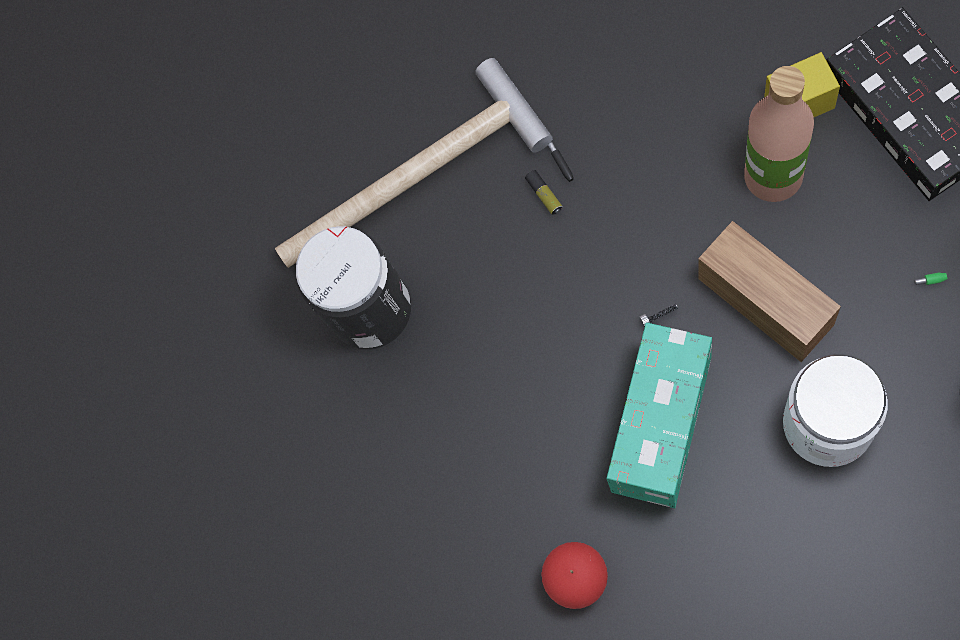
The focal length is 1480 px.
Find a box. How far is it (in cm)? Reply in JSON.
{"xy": [660, 415], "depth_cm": 138.7}
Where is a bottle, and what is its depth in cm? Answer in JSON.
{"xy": [779, 138], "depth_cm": 137.2}
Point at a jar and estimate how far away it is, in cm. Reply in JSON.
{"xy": [834, 410], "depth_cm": 133.6}
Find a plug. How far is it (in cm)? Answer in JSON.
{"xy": [561, 162], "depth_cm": 155.3}
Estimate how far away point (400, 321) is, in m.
1.51
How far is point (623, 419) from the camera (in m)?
1.39
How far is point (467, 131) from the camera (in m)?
1.56
